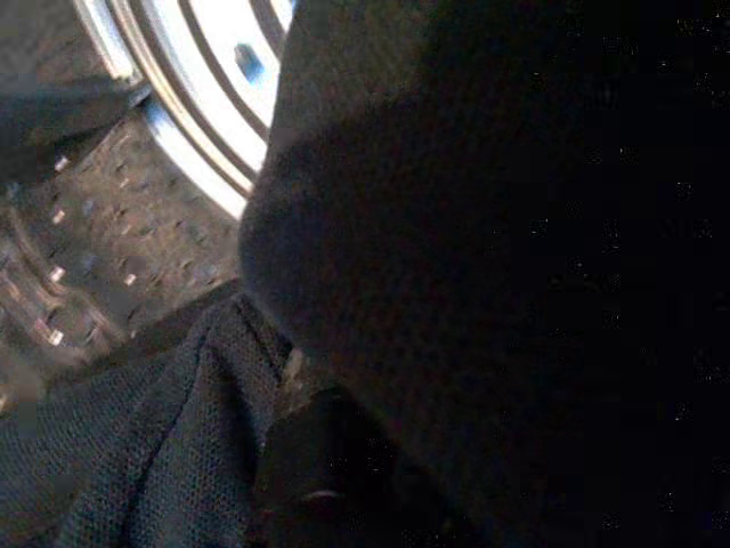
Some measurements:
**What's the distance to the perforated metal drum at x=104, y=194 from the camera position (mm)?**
309mm

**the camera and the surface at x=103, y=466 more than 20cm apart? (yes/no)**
No

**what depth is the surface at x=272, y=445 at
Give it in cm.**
6.5cm

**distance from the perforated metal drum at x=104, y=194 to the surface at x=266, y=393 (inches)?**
11.2in

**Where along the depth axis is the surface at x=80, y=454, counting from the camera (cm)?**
8.9cm

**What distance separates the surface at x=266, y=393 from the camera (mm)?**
83mm

